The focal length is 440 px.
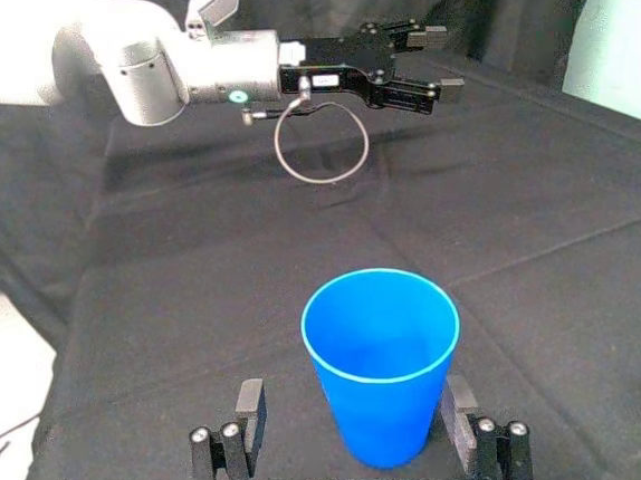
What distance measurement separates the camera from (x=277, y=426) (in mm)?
234

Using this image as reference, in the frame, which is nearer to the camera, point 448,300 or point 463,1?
point 448,300

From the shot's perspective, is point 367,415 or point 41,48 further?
point 41,48

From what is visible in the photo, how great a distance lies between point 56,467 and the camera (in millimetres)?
229

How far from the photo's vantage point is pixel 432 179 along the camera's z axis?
43.3cm

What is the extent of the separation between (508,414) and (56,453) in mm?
243

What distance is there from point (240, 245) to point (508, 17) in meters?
0.70

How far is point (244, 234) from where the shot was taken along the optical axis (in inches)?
15.34

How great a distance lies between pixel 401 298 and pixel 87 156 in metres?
0.80

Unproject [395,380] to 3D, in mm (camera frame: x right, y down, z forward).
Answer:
(26, 49, 152)

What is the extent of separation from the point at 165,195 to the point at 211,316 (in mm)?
206

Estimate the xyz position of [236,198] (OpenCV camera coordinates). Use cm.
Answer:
(-8.5, -4.2, 44.5)

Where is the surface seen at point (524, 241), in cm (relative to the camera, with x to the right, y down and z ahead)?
(15.8, 0.1, 33.8)

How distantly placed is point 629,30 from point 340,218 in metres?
0.71

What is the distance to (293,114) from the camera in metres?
0.42

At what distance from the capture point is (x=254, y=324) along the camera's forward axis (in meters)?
0.30

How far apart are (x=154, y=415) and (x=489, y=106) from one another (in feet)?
1.72

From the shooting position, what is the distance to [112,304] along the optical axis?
0.33 meters

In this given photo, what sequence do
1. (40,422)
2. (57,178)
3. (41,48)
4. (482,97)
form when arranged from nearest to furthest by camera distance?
(40,422) → (41,48) → (482,97) → (57,178)

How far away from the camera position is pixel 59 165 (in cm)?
82.9

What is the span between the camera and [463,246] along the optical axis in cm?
34.1

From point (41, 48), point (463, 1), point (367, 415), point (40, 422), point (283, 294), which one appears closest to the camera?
point (367, 415)

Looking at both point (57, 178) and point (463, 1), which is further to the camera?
point (57, 178)
